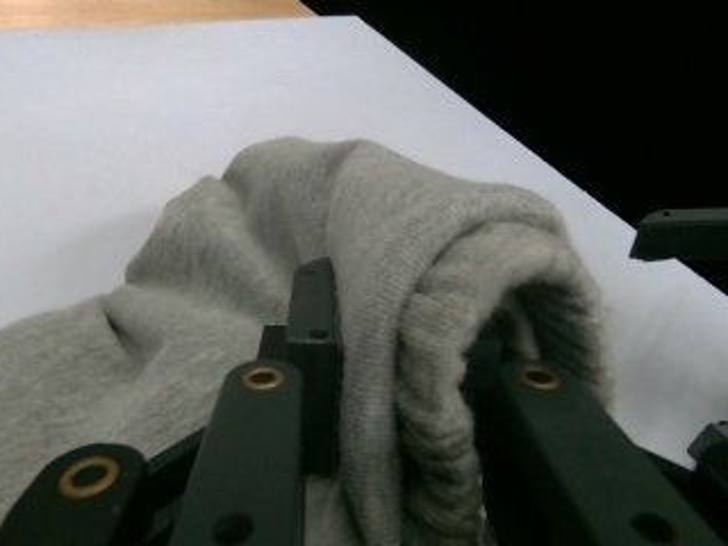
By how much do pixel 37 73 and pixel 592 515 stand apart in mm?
309

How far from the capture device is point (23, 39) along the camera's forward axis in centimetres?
26.3

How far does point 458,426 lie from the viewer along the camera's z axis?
74 millimetres

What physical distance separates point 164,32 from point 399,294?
1.081 feet

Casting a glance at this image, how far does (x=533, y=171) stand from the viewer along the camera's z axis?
1.296ft

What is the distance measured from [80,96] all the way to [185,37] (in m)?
0.11

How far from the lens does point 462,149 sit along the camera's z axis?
37.6cm

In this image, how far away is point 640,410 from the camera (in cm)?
25.7

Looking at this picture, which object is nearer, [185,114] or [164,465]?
[164,465]

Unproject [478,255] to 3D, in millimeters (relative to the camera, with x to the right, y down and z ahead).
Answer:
(18, -3, 80)

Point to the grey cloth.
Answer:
(258, 260)

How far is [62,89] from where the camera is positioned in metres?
0.25

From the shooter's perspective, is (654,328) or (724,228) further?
(654,328)

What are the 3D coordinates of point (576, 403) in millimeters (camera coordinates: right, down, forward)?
(29, 18, 71)

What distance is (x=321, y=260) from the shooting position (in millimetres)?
122

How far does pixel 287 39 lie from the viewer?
388mm

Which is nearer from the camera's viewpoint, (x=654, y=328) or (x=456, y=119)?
(x=654, y=328)

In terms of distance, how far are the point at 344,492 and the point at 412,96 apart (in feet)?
1.23
